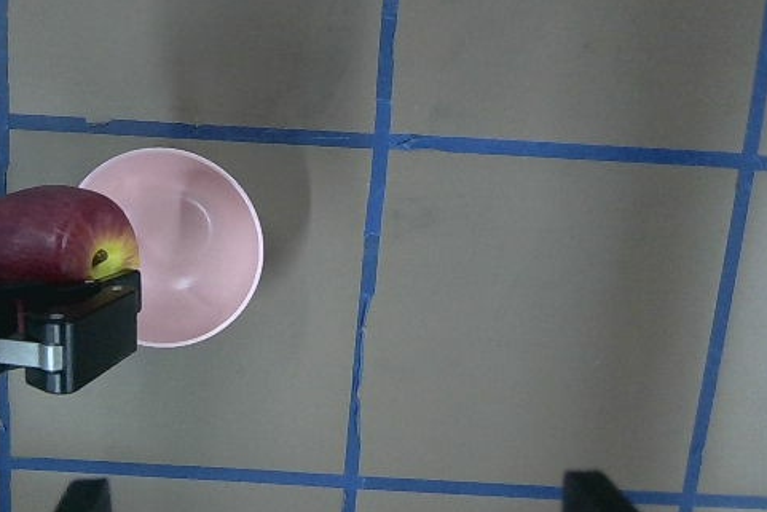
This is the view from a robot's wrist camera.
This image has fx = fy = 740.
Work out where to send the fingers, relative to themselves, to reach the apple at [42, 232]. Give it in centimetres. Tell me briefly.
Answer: Should be 10.5 centimeters left, 4.2 centimeters up and 13.2 centimeters forward.
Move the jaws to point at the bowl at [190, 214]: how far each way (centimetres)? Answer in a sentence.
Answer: The offset is 7.2 centimeters left and 3.1 centimeters up.
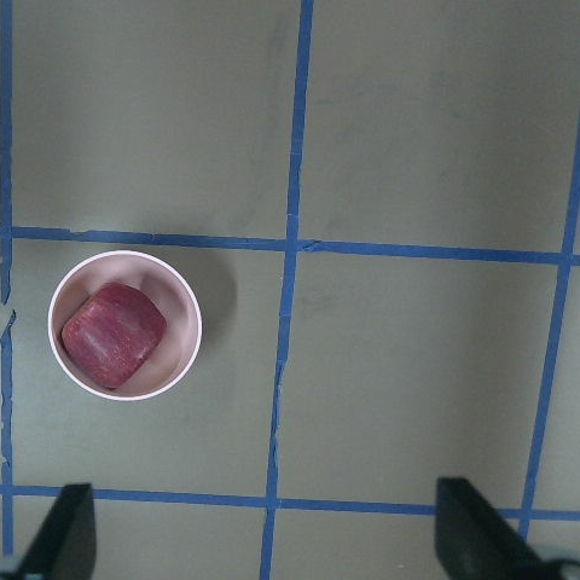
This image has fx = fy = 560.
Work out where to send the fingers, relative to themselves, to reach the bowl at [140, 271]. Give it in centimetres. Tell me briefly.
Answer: Should be 8.2 centimeters left, 4.2 centimeters up and 32.4 centimeters forward.
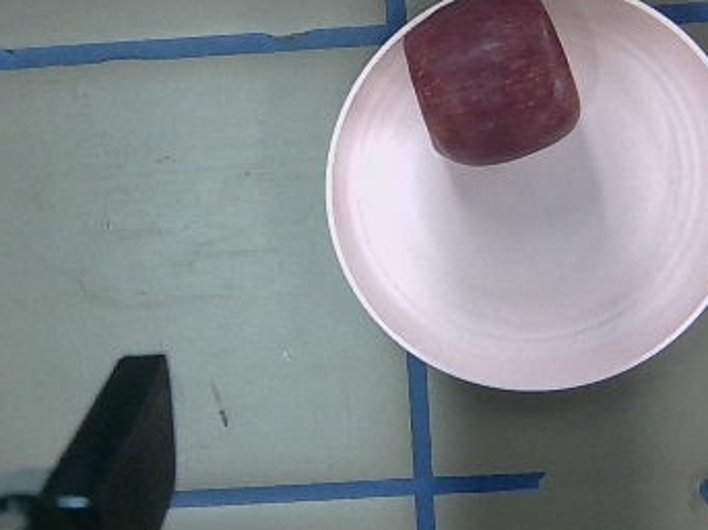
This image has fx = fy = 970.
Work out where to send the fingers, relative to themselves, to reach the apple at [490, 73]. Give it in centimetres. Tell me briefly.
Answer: Should be 2.3 centimeters right, 1.8 centimeters up and 23.8 centimeters forward.
